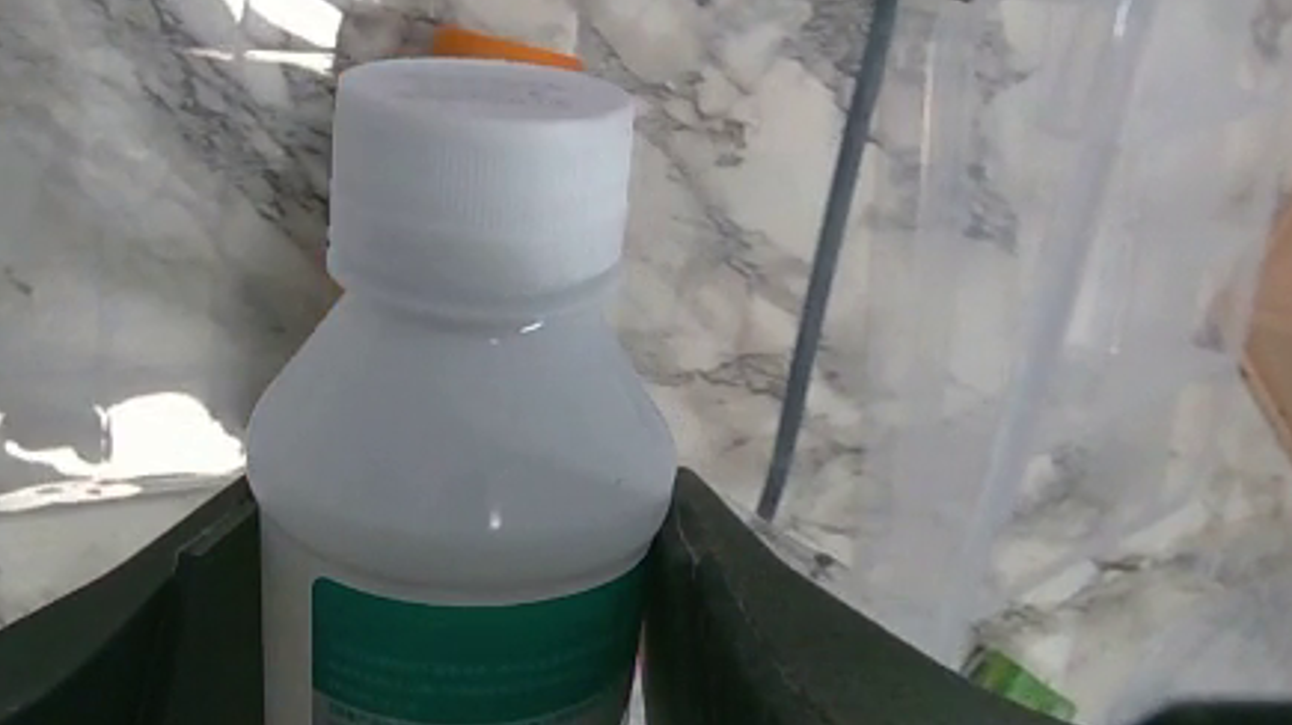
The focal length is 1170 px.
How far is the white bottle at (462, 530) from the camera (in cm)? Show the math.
Actual size ≈ 4.0 cm
Edge pixels: (262, 530), (654, 530)
Size in pixels = 654 − 262 = 392 px
Depth = focal length × actual size ÷ size in pixels = 1170 × 4.0 ÷ 392 = 11.9 cm
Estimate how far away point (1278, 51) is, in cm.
39.1
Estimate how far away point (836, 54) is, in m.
0.292
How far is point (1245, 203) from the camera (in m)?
0.412
